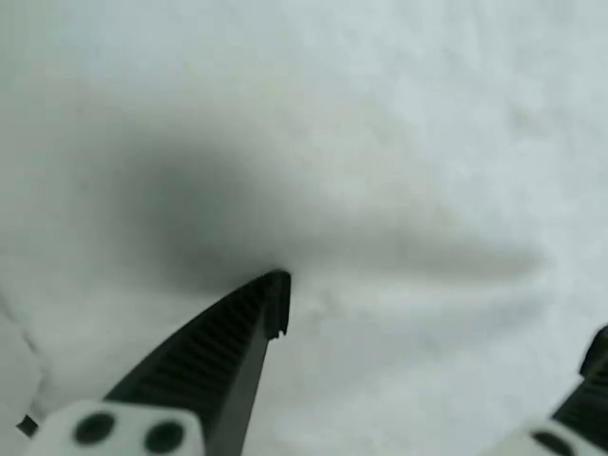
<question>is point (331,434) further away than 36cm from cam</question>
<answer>Nope</answer>
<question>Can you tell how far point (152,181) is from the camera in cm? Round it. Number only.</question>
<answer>13</answer>
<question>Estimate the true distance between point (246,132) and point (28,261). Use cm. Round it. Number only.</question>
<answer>8</answer>
